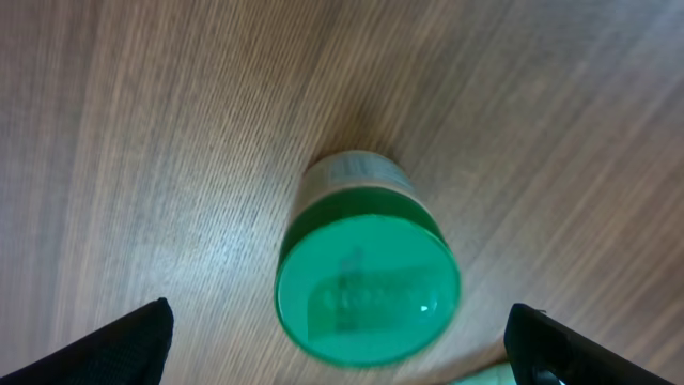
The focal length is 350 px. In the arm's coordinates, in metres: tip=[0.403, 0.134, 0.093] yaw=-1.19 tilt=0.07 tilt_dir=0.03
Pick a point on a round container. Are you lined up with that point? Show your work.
Round container: at (369, 278)
Spot straight below the gripper: (337, 267)
Error right in the image: about 0.011 m
Error up in the image: about -0.004 m
Image right, in the arm's axes = (cos(yaw), sin(yaw)) = (cos(-1.19), sin(-1.19)) = (0.372, -0.928)
Image up, in the arm's axes = (-sin(yaw), cos(yaw)) = (0.928, 0.372)
Move = error right * image right + error up * image up = 0.011 * (0.372, -0.928) + (-0.004) * (0.928, 0.372) = (0.000, -0.012) m
New position = tip + move = (0.403, 0.134) + (0.000, -0.012) = (0.403, 0.122) m
Length of the move = sqrt(0.000^2 + (-0.012)^2) = 0.012 m
Lined up (within 0.02 m)? 0.012 < 0.02, so yes
